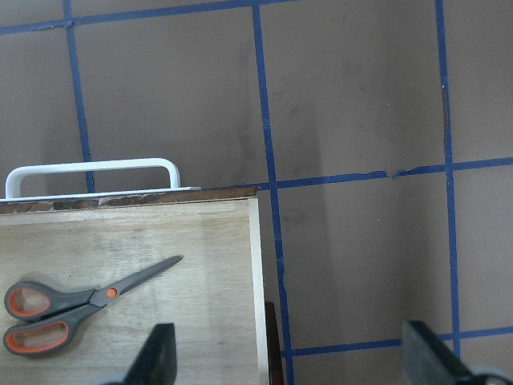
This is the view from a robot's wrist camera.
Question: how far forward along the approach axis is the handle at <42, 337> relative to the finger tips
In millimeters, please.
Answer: 208 mm

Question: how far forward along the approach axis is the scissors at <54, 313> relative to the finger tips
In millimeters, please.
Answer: 205 mm

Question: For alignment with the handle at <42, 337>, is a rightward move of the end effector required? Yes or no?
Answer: no

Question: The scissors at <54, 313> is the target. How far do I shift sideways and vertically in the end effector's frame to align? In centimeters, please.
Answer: left by 21.7 cm, then down by 8.2 cm

